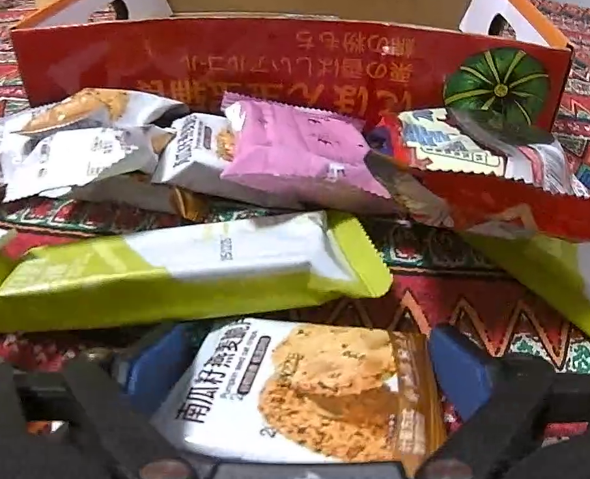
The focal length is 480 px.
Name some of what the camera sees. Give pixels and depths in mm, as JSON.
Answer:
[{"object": "open red cardboard box", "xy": [281, 58], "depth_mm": 232}, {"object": "white-and-orange foil cookie packet", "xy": [307, 391], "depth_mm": 112}]

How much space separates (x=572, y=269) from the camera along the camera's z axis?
6.25 inches

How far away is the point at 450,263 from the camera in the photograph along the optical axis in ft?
0.627

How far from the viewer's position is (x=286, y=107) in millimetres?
230

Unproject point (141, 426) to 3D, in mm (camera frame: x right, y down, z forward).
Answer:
(-24, 29, 69)

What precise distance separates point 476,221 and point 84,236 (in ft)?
0.537

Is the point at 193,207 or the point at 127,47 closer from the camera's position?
the point at 193,207

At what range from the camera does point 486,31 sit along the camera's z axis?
1.109 feet

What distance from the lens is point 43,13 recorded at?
262 millimetres

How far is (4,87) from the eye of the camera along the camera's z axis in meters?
0.339

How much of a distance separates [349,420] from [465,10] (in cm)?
41.1

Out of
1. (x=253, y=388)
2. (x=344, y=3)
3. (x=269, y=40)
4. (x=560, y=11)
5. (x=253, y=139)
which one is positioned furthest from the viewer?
(x=560, y=11)

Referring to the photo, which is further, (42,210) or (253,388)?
(42,210)

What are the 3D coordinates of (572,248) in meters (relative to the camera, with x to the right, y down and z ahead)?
(0.107, 0.005, 0.167)

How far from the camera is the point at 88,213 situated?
0.217 m

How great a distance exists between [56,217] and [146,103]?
73 mm

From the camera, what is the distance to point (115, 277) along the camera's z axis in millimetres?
156

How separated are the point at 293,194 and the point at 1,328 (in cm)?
12.6
